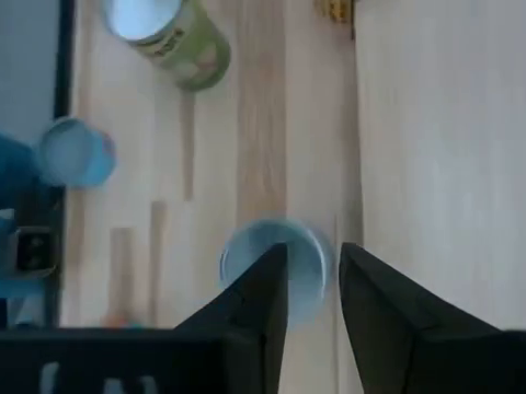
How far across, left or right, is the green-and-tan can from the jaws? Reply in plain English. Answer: Lining my fingers up with the green-and-tan can takes a sideways move of 0.095m to the left.
